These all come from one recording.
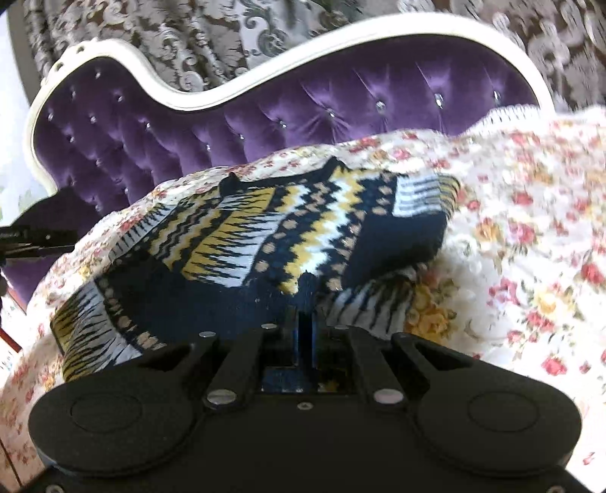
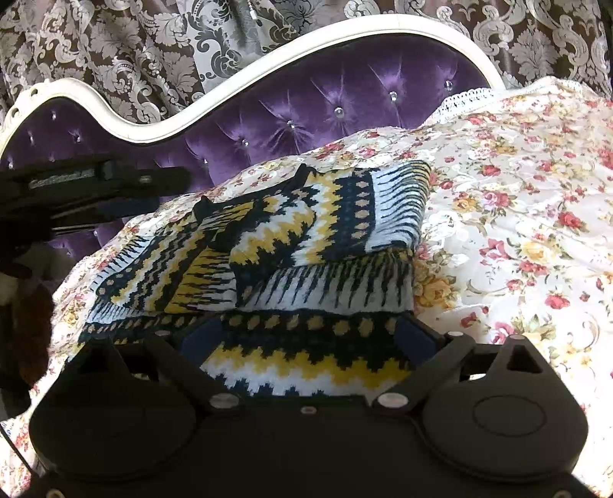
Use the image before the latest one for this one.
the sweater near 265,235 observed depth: 240 mm
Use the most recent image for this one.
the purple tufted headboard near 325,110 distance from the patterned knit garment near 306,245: 293 mm
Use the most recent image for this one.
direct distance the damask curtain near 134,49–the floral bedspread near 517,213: 747 mm
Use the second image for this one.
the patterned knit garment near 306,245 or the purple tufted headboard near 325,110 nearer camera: The patterned knit garment
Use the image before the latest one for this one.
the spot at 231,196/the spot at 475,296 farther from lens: The spot at 231,196
